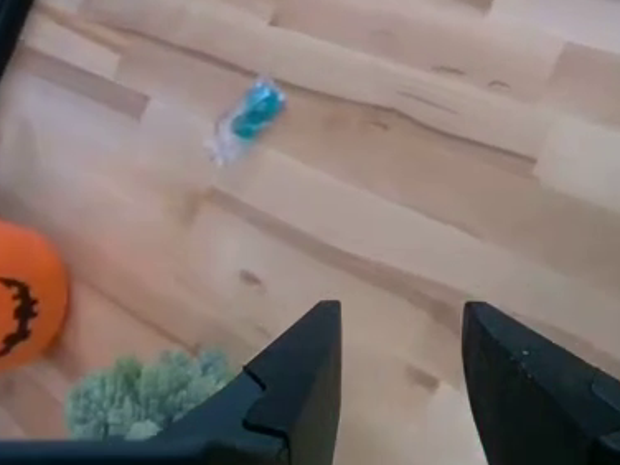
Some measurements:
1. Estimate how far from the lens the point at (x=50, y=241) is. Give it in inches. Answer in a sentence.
The distance between the lens and the point at (x=50, y=241) is 19.8 inches.
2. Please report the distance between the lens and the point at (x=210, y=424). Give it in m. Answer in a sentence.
The camera sees the point at (x=210, y=424) at a depth of 0.063 metres.
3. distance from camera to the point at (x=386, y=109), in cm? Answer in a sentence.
The point at (x=386, y=109) lies at roughly 36.3 centimetres from the camera.
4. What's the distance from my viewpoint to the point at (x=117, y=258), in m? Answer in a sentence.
The distance from the camera to the point at (x=117, y=258) is 0.461 metres.
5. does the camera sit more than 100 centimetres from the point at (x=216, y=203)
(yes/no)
no
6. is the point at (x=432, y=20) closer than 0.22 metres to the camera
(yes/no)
no
